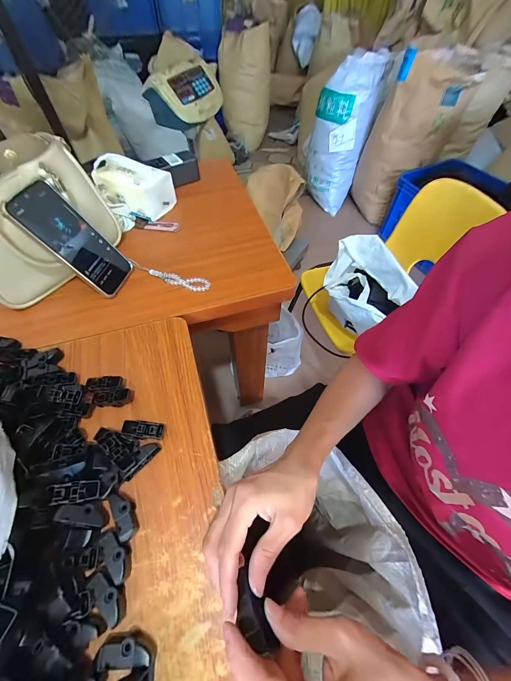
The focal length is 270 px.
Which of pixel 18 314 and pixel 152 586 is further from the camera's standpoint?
pixel 18 314

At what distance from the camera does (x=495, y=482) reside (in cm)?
20.1

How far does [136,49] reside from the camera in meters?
1.669

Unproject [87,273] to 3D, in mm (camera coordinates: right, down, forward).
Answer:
(-259, -103, 418)

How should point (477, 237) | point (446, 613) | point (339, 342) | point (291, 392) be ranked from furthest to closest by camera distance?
point (291, 392) > point (339, 342) > point (446, 613) > point (477, 237)

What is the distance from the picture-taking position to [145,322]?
425 mm

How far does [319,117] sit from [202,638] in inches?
66.25

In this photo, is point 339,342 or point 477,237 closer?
point 477,237

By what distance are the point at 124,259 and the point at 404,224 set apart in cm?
72.8

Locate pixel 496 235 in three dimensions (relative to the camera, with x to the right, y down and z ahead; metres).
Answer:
(0.192, -0.084, 0.217)

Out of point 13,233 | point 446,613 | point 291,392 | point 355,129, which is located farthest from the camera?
point 355,129

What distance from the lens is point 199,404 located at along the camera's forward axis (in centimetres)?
35.7

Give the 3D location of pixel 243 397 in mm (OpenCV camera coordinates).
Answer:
(-41, 193, 917)

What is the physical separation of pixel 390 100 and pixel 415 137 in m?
0.202

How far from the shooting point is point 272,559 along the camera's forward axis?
216 millimetres

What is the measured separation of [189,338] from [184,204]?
0.365m

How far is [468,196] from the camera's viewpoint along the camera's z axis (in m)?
0.673

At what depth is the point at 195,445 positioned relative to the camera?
0.329 metres

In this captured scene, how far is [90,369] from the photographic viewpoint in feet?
1.248

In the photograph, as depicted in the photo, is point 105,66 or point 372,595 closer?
point 372,595

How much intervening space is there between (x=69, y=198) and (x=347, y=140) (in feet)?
4.445

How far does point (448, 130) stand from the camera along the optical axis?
1.121 metres

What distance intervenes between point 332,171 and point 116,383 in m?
1.519
